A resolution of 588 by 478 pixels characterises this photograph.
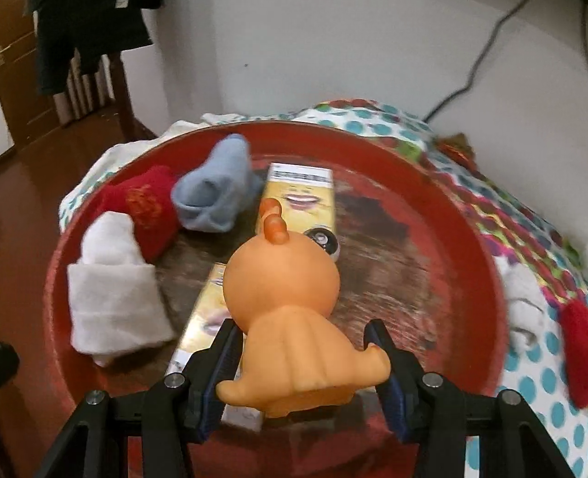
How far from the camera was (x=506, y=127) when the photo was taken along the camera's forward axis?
0.269m

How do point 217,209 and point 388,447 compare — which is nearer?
point 388,447

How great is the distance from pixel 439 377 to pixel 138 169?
0.250m

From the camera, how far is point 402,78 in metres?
0.332

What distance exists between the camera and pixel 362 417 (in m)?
0.121

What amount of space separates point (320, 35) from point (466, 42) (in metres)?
0.241

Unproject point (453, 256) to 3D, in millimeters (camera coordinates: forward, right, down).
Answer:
(190, 120, 12)

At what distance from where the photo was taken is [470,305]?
159 mm

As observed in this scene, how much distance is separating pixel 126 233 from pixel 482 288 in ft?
0.726

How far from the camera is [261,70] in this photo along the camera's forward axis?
0.529 m

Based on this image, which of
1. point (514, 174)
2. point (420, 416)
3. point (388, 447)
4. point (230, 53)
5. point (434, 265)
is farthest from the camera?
point (230, 53)

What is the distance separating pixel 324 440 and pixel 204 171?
167mm

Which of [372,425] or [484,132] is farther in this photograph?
[484,132]

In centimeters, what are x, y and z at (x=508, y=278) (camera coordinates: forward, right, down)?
(16.1, 15.5, 2.6)

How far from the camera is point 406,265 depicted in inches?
7.49

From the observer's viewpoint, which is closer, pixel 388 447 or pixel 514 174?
pixel 388 447

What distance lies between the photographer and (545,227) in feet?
0.815

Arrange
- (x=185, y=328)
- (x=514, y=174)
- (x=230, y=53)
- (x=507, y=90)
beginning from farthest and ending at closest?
(x=230, y=53) > (x=514, y=174) > (x=507, y=90) > (x=185, y=328)

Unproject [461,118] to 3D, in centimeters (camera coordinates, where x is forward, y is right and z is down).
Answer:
(30.1, 21.8, -16.2)

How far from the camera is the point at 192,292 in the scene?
16.2 centimetres

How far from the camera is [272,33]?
1.476ft

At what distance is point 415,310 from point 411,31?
0.356m

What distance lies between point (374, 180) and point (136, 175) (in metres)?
0.213
